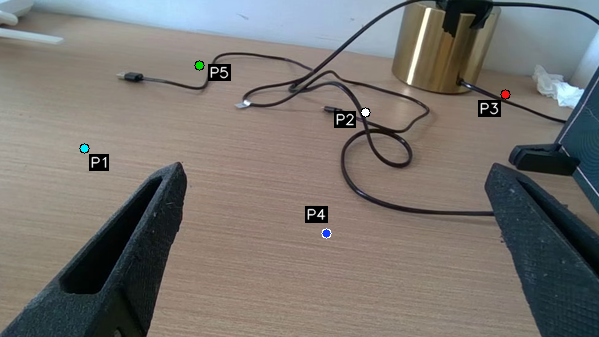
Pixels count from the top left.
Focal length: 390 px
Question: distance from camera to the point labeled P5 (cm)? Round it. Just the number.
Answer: 53

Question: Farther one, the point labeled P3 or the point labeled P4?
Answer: point labeled P3

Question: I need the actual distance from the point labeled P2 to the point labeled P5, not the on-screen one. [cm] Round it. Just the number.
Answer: 23

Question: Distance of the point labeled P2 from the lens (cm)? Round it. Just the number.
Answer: 46

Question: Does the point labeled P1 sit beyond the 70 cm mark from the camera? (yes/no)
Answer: No

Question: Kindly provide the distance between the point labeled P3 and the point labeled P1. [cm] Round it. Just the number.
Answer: 53

